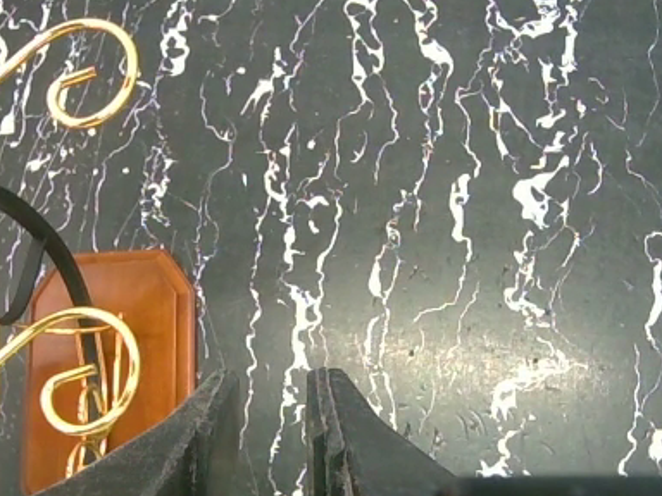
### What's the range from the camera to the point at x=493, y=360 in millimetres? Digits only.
484

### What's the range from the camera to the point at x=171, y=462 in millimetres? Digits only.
90

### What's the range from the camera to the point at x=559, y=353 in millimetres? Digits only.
480

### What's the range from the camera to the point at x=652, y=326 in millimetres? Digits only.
477

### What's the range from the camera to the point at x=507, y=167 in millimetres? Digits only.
519

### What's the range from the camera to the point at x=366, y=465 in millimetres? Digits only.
89

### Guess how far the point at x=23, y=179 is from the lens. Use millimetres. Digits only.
571

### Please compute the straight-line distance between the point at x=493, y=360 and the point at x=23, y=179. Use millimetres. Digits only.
411

